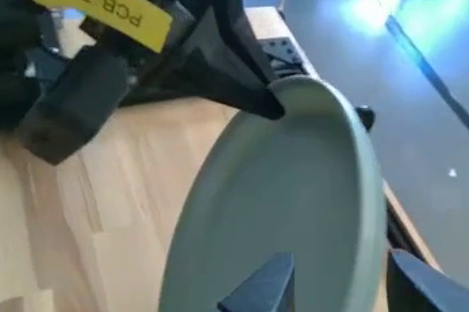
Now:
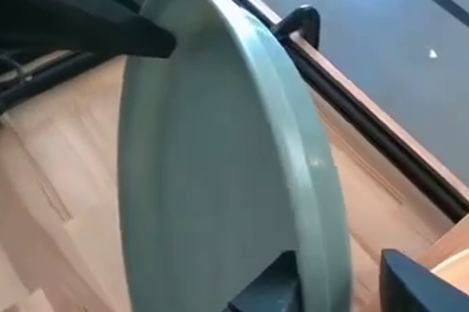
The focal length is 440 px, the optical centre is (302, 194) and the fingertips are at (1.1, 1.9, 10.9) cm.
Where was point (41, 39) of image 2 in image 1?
[196, 91]
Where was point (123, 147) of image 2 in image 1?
[199, 180]
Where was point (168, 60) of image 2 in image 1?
[271, 124]
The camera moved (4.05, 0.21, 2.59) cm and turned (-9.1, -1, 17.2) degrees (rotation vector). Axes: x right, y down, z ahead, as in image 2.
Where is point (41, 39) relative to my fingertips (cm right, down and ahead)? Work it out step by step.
Same point in image 1: (196, 91)
Lens distortion: small
With the camera's turn undone = (196, 91) rotated by (9.1, 1, -17.2) degrees = (162, 53)
Disparity in x = 162 − 41 = 121 px
Pixels from centre = 162 − 302 = -140 px
Depth = (focal length × move right − pixels from centre × move ahead) / disparity = (440 × 4.05 − (-140) × 2.59) / 121 = (1782 − (-362.6)) / 121 = 2144.6 / 121 = 17.7 cm
Right of the camera ≈ -10.7 cm
Down from the camera ≈ -6.3 cm
Offset = (right, down, depth) − fingertips = (-10.7, -6.3, 17.7) − (1.1, 1.9, 10.9) = (-11.8, -8.2, 6.8) cm
Between the fingers? no
